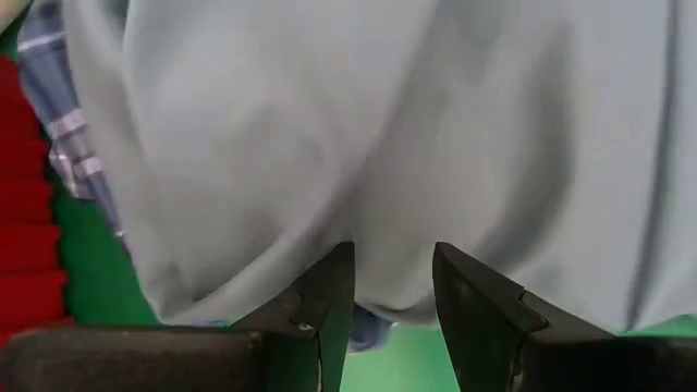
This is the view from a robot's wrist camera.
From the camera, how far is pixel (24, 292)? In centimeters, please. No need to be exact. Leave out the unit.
21

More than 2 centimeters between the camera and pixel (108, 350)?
yes

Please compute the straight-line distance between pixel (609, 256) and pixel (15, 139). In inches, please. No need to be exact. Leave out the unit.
14

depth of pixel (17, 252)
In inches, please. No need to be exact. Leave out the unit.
8

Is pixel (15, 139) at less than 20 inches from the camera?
yes

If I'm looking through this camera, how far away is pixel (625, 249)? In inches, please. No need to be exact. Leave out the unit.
6

